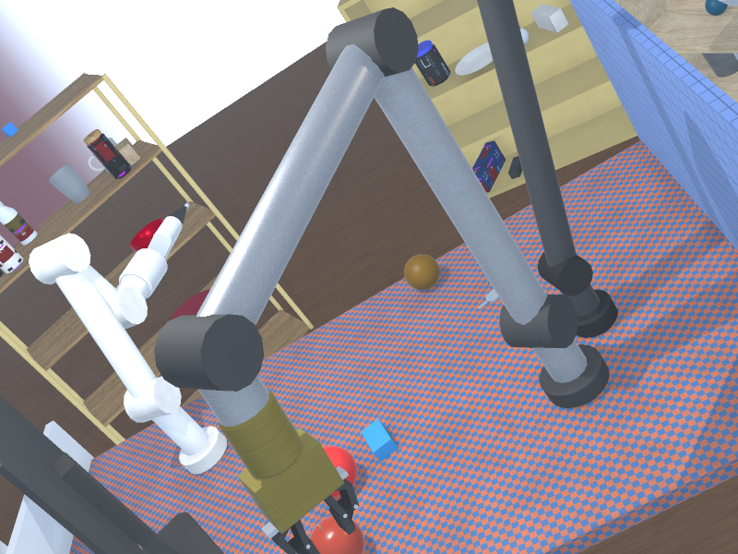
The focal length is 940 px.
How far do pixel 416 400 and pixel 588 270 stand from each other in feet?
1.186

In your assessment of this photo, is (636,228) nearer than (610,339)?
No

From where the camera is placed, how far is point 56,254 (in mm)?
1533

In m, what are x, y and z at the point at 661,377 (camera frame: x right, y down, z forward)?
(0.395, 0.135, 1.263)

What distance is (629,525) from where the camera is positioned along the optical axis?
3.769ft

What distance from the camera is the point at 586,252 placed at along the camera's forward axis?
155.7cm

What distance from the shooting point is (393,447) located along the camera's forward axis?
4.761ft

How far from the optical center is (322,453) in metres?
0.946

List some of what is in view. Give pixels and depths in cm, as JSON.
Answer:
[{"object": "ball", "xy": [422, 271], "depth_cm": 169.8}, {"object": "block", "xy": [379, 439], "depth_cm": 145.5}]

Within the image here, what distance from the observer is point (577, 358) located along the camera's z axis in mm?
1292

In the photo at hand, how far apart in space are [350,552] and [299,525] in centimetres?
35.1

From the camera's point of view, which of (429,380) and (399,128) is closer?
(399,128)

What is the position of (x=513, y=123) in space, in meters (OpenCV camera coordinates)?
(0.192, -0.205, 1.247)

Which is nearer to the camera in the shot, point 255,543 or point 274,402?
point 274,402

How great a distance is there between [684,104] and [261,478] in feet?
2.171

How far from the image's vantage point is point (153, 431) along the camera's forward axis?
1.920 meters

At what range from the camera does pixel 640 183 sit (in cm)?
161.5

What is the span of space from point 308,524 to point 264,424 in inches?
23.12
